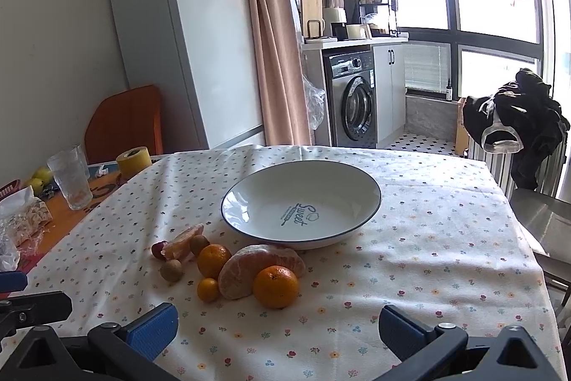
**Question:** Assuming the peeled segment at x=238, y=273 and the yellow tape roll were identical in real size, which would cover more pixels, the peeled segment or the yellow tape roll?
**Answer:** the peeled segment

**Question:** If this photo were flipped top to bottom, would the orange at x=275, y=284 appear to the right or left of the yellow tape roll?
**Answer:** right

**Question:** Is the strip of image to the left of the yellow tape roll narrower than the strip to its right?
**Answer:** yes

